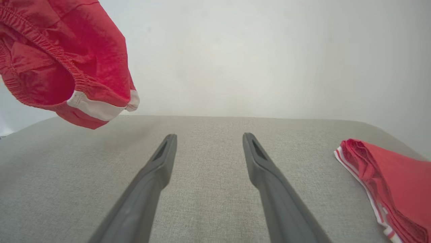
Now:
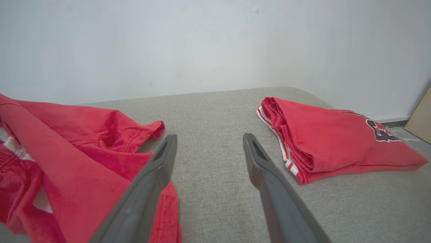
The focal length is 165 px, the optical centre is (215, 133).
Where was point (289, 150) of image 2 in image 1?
[385, 210]
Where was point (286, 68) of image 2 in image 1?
[356, 99]
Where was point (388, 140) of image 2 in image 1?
out of view
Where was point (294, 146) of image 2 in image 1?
[394, 208]
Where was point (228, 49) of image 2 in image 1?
[293, 75]
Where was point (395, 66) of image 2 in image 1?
out of view
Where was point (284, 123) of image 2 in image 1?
[377, 175]
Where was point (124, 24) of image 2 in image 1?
[196, 48]
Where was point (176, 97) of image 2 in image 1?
[238, 122]
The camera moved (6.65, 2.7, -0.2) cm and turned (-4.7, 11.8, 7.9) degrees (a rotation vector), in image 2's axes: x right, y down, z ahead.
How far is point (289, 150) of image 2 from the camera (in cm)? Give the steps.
Match in image 1: (385, 210)
Lens distortion: too large to triangulate
Depth by eye ≈ 23.4 cm
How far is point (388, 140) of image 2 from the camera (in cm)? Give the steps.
Match in image 1: out of view, so can't triangulate
Depth by eye ≈ 24.9 cm
